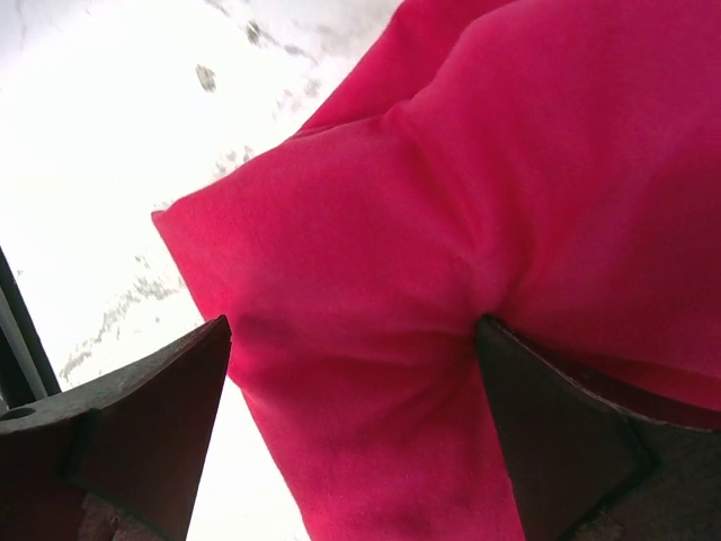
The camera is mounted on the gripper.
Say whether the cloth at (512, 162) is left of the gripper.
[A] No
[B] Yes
[A]
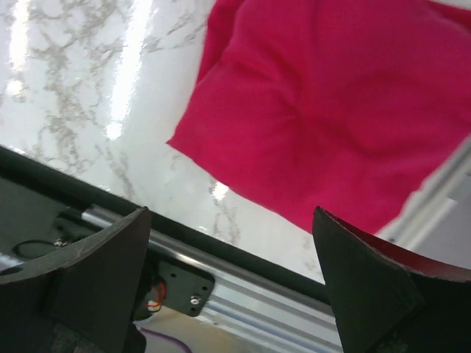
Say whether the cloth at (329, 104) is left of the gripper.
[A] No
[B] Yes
[A]
